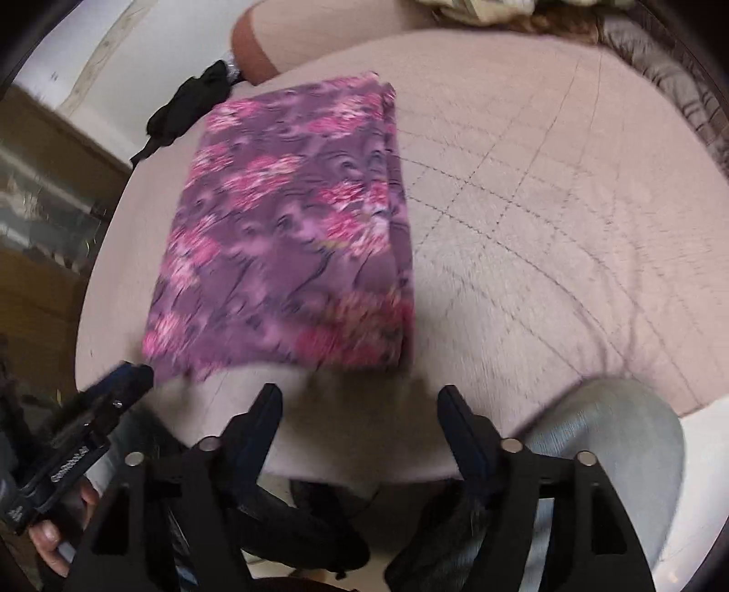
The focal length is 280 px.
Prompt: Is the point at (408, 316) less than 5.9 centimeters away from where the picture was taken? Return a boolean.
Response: False

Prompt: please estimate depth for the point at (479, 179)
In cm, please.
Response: 13.9 centimeters.

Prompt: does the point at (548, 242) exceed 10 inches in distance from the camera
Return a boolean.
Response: False

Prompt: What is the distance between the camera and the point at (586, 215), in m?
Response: 0.110 meters.

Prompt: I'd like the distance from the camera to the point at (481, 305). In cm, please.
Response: 12.5 centimeters.

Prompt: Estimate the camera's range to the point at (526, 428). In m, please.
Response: 0.101 meters.

